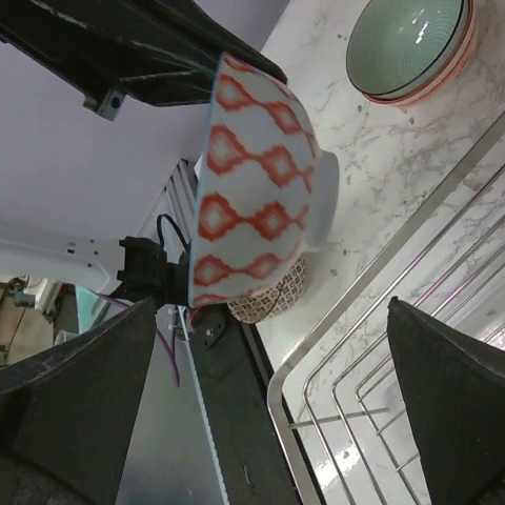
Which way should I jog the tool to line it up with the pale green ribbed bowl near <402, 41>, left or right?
right
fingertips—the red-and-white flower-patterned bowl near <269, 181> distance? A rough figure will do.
47 millimeters
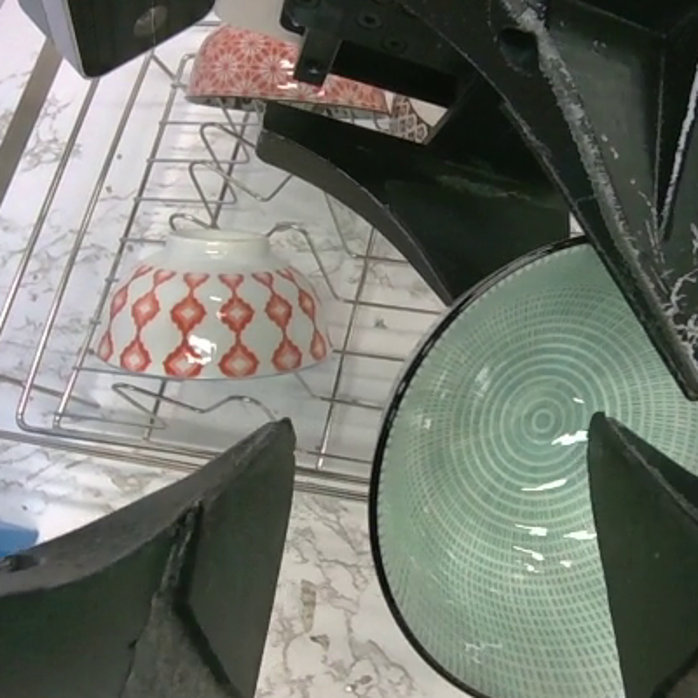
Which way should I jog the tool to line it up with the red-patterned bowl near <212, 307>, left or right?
left
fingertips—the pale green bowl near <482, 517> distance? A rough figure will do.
24 millimeters
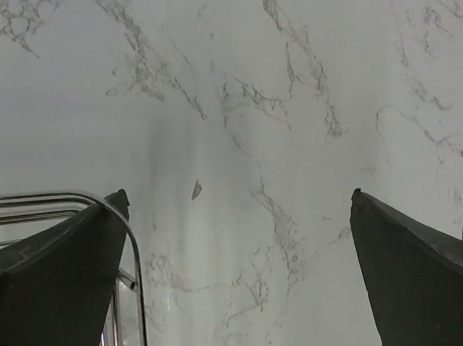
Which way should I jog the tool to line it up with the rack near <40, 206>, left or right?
left
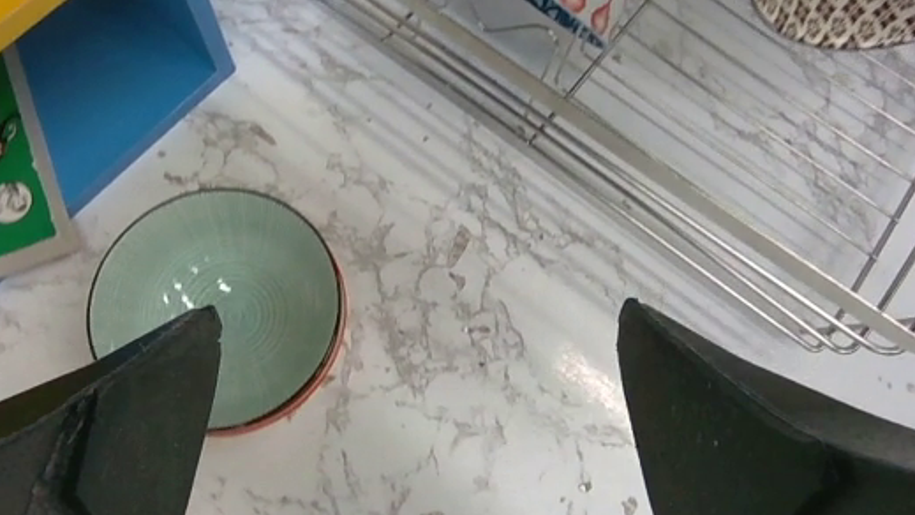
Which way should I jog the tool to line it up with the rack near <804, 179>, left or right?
right
